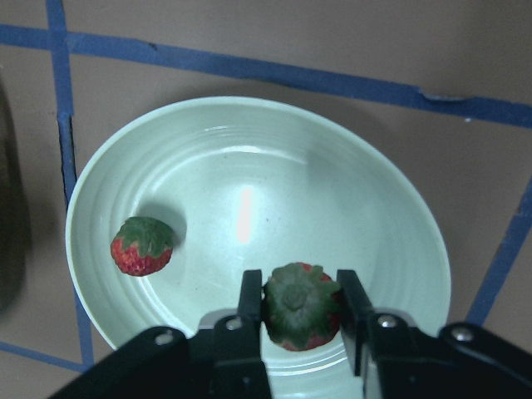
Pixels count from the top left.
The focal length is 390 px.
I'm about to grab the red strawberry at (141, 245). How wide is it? approx. 31mm
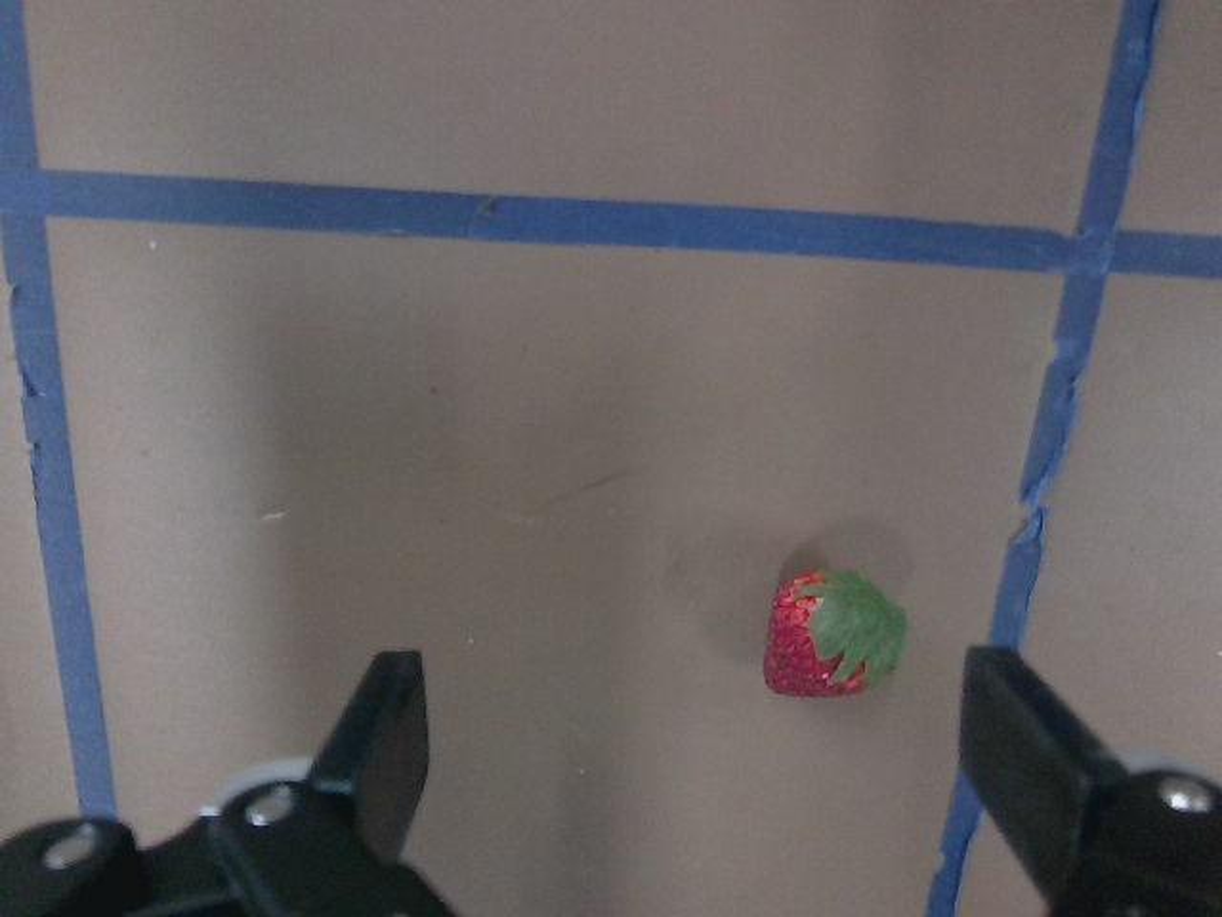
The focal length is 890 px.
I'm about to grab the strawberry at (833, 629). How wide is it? approx. 31mm
